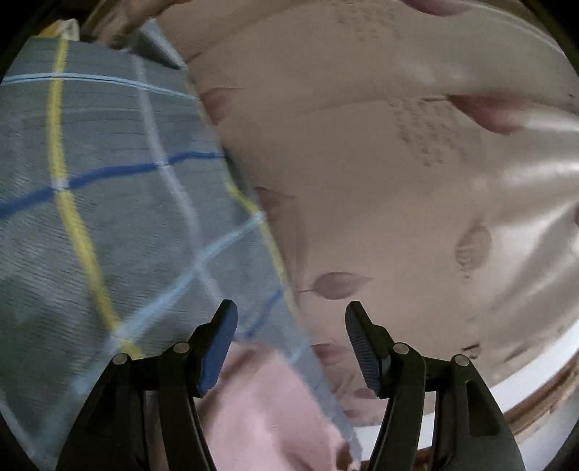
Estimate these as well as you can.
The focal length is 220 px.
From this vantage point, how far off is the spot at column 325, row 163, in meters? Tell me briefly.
The spot at column 325, row 163 sits 0.249m from the camera.

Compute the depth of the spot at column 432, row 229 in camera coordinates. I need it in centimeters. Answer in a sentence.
In camera coordinates, the spot at column 432, row 229 has a depth of 25.0cm.

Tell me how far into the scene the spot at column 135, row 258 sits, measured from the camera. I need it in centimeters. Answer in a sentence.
In this image, the depth of the spot at column 135, row 258 is roughly 13.5cm.

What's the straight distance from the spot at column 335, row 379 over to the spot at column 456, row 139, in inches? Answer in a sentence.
The distance from the spot at column 335, row 379 to the spot at column 456, row 139 is 17.8in.

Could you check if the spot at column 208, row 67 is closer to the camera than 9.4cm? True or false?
false

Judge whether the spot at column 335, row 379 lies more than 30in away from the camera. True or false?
false

